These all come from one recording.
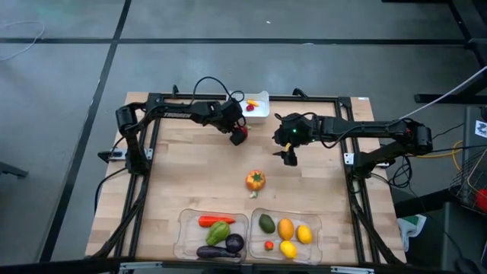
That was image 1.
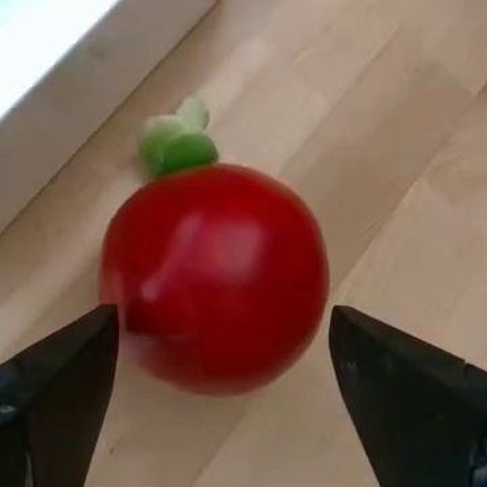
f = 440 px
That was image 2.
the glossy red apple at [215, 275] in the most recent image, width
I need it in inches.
About 2.4 inches.
